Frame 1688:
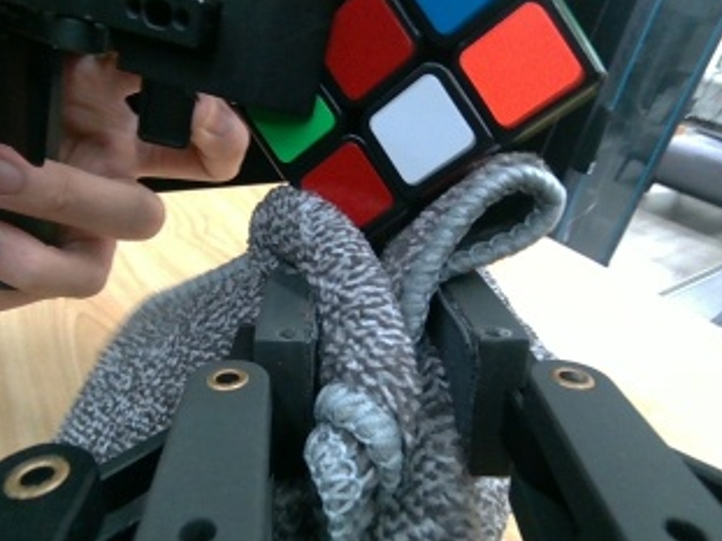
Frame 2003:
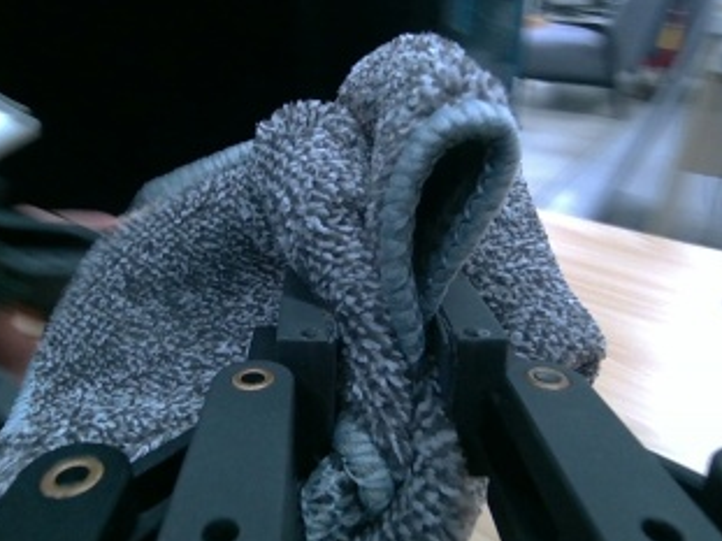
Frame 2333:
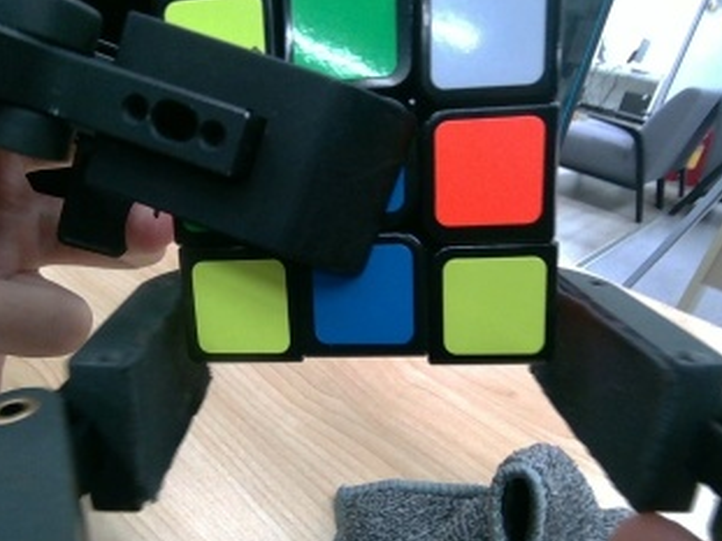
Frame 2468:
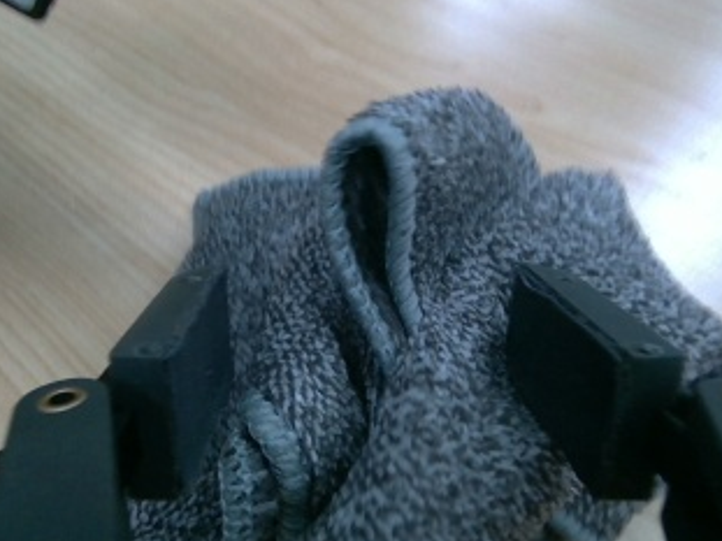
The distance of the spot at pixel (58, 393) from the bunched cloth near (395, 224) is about 6.3 centimeters.
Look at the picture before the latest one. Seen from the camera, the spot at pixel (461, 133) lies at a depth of 6.7 centimeters.
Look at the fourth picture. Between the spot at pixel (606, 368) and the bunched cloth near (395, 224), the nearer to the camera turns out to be the spot at pixel (606, 368).
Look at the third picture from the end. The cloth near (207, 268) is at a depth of 11.0 centimeters.
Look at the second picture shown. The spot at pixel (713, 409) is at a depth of 30.4 centimeters.
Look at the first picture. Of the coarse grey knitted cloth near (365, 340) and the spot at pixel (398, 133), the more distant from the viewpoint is the spot at pixel (398, 133).
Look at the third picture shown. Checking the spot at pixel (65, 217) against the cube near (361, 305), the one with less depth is the cube near (361, 305).
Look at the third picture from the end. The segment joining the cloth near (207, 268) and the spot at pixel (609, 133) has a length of 285.6 centimeters.
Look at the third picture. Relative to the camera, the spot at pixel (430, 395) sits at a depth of 29.9 centimeters.
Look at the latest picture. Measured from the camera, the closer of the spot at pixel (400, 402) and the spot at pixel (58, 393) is the spot at pixel (58, 393).
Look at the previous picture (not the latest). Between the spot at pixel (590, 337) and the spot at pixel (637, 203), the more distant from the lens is the spot at pixel (637, 203).
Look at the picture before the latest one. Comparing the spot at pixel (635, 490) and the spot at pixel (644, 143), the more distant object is the spot at pixel (644, 143).
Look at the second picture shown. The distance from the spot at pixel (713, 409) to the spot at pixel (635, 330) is 7.4 centimeters.
